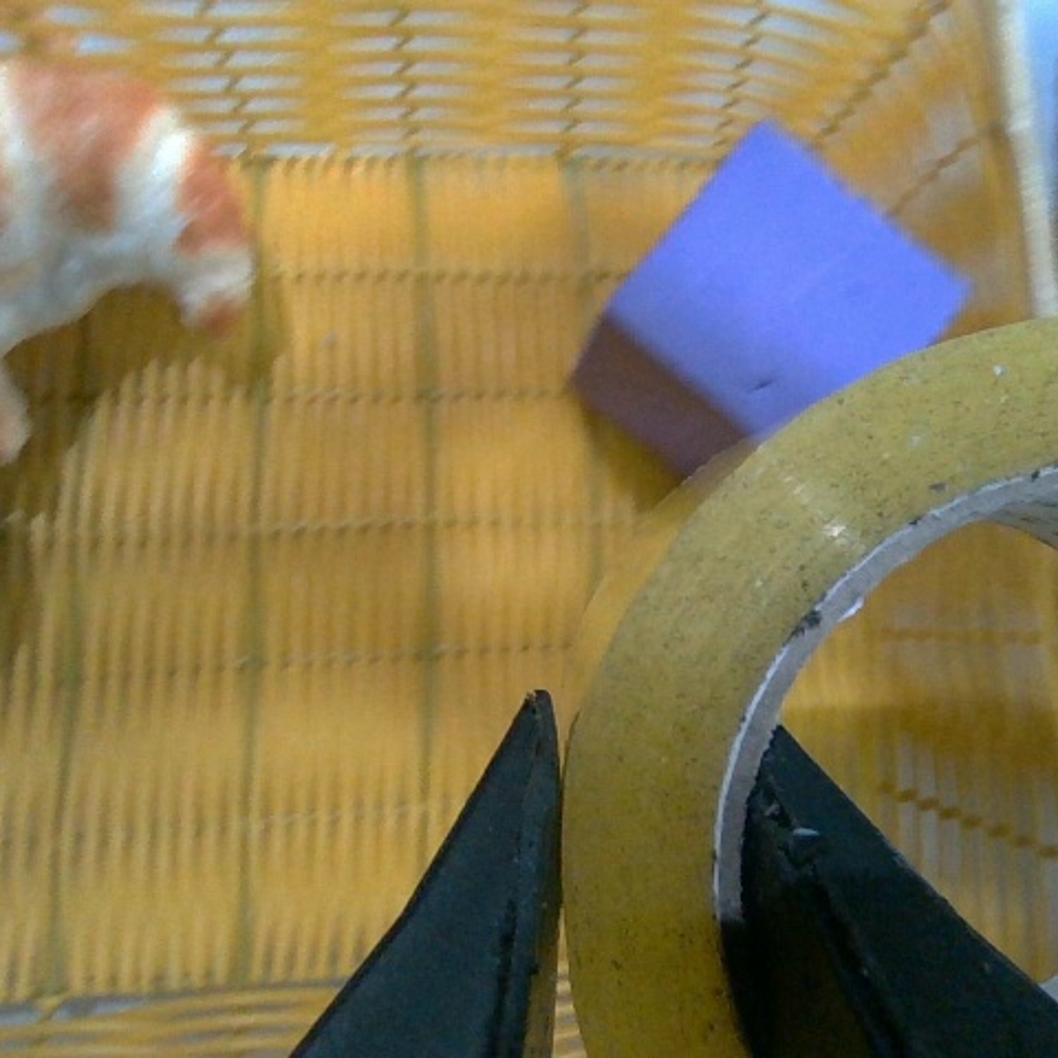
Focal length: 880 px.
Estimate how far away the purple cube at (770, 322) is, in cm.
19.7
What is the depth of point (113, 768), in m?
0.215
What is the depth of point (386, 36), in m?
0.216
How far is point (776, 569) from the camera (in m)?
0.081
